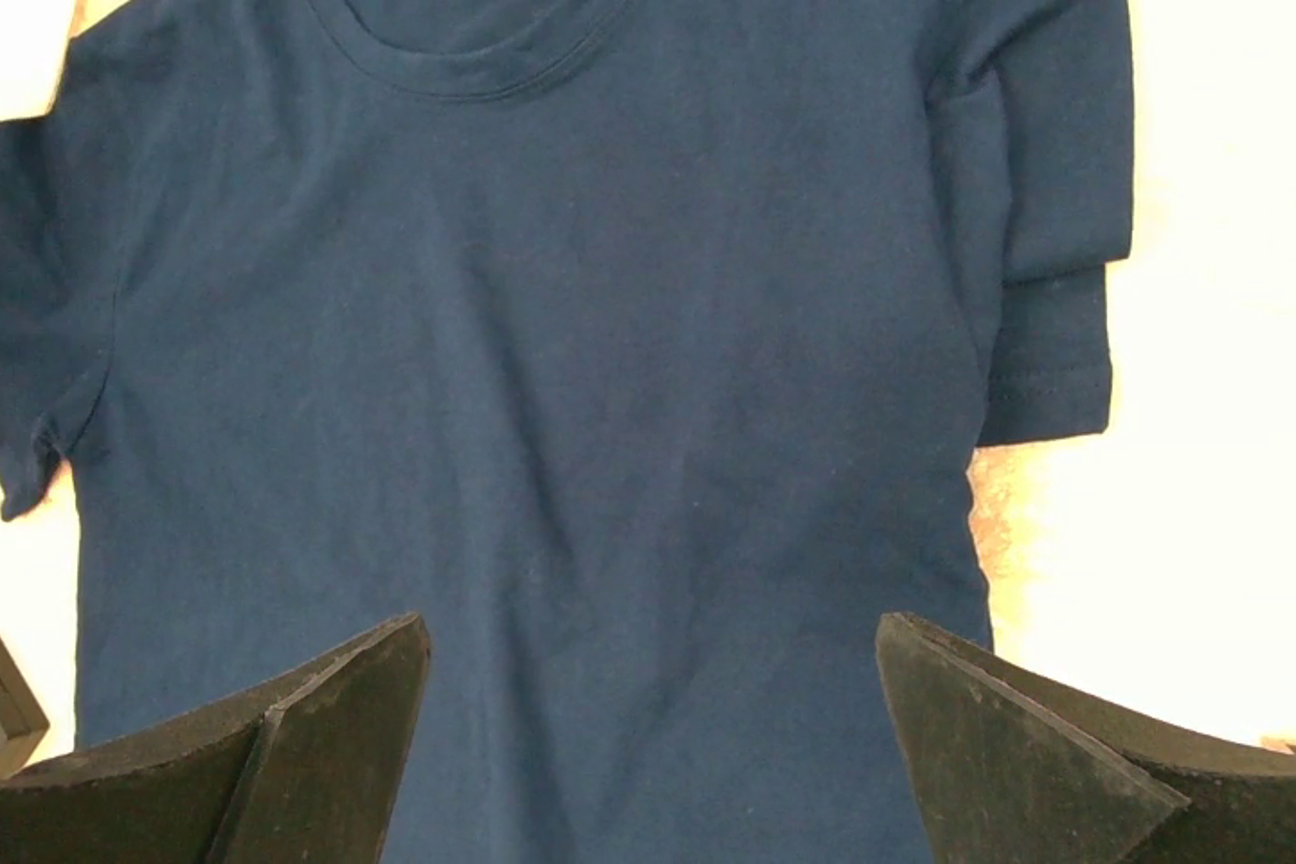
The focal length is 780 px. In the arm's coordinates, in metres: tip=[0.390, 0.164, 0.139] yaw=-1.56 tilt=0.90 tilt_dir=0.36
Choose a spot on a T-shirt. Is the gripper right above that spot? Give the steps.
T-shirt: pixel (513, 315)
Going straight down, the gripper lands at: (797, 583)
Offset right in the image ≈ -0.106 m
Offset up in the image ≈ 0.099 m
Image right, in the arm's axes = (cos(yaw), sin(yaw)) = (cos(-1.56), sin(-1.56)) = (0.011, -1.000)
Image up, in the arm's axes = (-sin(yaw), cos(yaw)) = (1.000, 0.011)
Move = offset right × image right + offset up × image up = -0.106 × (0.011, -1.000) + 0.099 × (1.000, 0.011) = (0.098, 0.107) m
Goal = tip + move = (0.390, 0.164) + (0.098, 0.107) = (0.488, 0.271) m
Distance to move = √(0.098² + 0.107²) = 0.145 m
Lined up (within 0.02 m)? 0.145 ≥ 0.02, so no
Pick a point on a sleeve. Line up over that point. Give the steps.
Sleeve: pixel (1050, 45)
Going straight down, the gripper lands at: (797, 583)
Offset right in the image ≈ 0.083 m
Offset up in the image ≈ 0.159 m
Image right, in the arm's axes = (cos(yaw), sin(yaw)) = (cos(-1.56), sin(-1.56)) = (0.011, -1.000)
Image up, in the arm's axes = (-sin(yaw), cos(yaw)) = (1.000, 0.011)
Move = offset right × image right + offset up × image up = 0.083 × (0.011, -1.000) + 0.159 × (1.000, 0.011) = (0.160, -0.081) m
Goal = tip + move = (0.390, 0.164) + (0.160, -0.081) = (0.550, 0.083) m
Distance to move = √(0.160² + (-0.081)²) = 0.179 m
Lined up already (within 0.02 m)? 0.179 ≥ 0.02, so no
